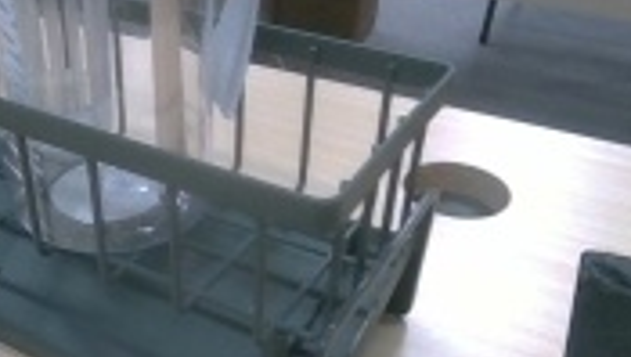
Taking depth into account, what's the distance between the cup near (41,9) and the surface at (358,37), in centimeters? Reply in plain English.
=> 195 centimeters or so.
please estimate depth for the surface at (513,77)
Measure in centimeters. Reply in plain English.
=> Roughly 205 centimeters from the viewpoint.
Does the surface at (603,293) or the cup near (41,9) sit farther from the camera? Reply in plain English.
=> The cup near (41,9) is the more distant one.
